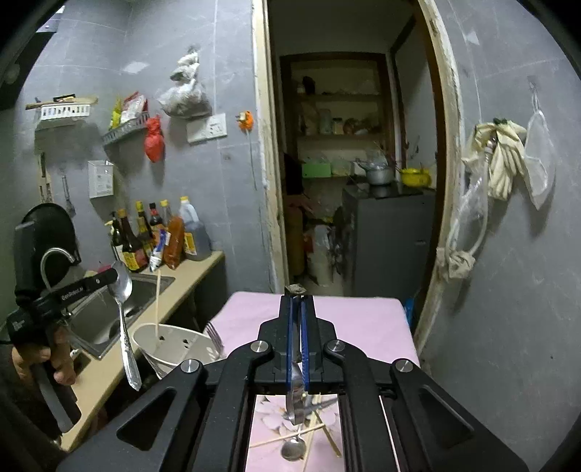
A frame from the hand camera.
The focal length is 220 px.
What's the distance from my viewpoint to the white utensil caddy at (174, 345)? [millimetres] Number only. 334
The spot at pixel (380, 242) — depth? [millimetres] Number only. 1180
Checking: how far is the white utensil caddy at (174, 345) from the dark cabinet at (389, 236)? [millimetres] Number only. 1140
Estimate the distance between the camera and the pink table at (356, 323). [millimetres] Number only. 487
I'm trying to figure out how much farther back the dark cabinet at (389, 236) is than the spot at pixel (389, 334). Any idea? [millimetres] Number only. 722
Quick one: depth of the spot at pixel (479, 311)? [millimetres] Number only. 625
